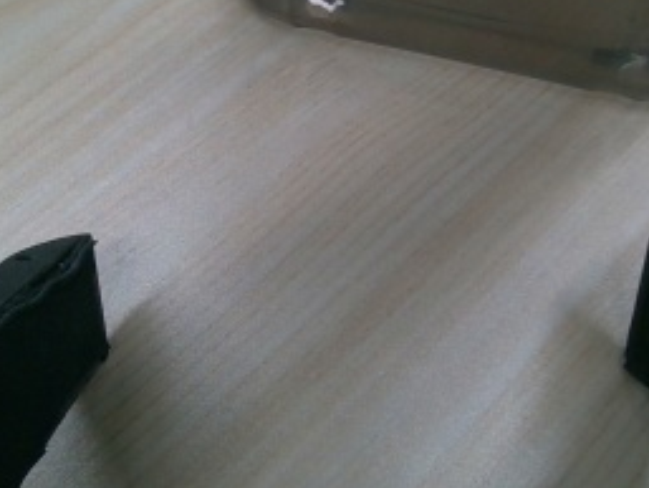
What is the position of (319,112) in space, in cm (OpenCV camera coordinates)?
(-0.1, -3.0, 12.3)

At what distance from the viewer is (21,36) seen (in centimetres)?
13.1

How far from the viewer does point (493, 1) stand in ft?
0.448

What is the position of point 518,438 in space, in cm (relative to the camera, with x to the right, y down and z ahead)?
(3.4, 3.4, 9.6)

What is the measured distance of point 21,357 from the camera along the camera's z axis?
0.065 metres

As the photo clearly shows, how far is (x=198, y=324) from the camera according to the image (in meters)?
0.103

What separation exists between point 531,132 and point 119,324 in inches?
3.75

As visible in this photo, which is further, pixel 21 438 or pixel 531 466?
pixel 531 466

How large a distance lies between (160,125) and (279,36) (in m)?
0.037

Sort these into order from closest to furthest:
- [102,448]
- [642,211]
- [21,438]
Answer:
[21,438] → [102,448] → [642,211]

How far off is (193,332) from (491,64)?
3.58 inches

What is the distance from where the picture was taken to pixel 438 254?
0.359ft

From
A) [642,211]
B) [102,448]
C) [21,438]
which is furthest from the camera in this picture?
[642,211]

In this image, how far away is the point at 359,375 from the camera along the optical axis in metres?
0.100

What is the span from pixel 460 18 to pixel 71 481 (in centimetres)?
12.9

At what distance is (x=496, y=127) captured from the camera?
0.122 meters

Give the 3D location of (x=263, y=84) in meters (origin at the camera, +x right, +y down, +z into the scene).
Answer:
(-0.014, -0.037, 0.126)

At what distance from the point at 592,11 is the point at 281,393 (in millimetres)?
118

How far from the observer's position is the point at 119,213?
11.2cm

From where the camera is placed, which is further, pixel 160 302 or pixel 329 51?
pixel 329 51

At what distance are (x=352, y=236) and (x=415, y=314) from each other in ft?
0.065

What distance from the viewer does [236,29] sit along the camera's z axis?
0.133m

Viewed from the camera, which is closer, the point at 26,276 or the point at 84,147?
the point at 26,276
